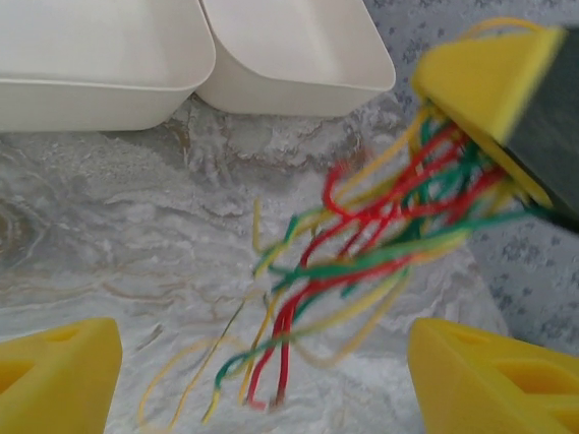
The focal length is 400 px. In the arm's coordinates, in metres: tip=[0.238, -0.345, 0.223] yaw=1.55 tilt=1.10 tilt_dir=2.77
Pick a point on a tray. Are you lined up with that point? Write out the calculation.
Tray: at (53, 38)
Where the gripper would land if lowered straight down: (75, 392)
Gap right in the image ≈ -0.079 m
Gap up in the image ≈ 0.253 m
Image right, in the arm's axes = (cos(yaw), sin(yaw)) = (cos(1.55), sin(1.55)) = (0.021, 1.000)
Image up, in the arm's axes = (-sin(yaw), cos(yaw)) = (-1.000, 0.021)
Move = gap right × image right + gap up × image up = -0.079 × (0.021, 1.000) + 0.253 × (-1.000, 0.021) = (-0.255, -0.074) m
Goal = tip + move = (0.238, -0.345) + (-0.255, -0.074) = (-0.017, -0.419) m
Length of the move = √((-0.255)² + (-0.074)²) = 0.266 m
Lined up (within 0.02 m)? 0.266 ≥ 0.02, so no
